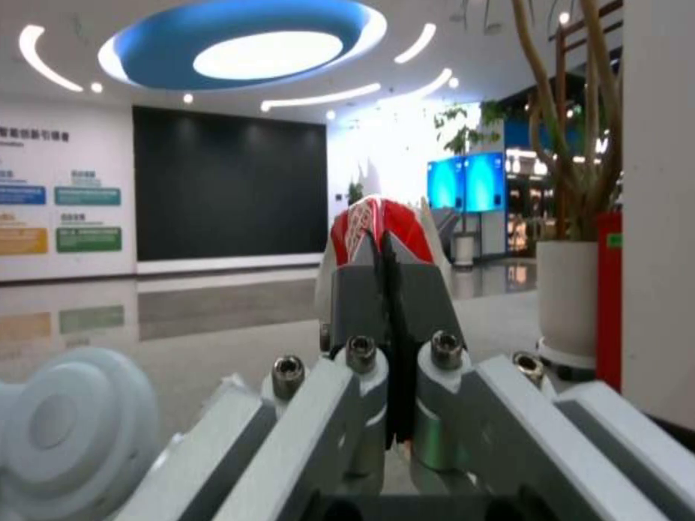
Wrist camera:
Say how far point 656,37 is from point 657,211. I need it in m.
0.44
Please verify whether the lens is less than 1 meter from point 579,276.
No.
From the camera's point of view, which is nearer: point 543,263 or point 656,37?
point 656,37
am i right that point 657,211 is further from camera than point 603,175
No.
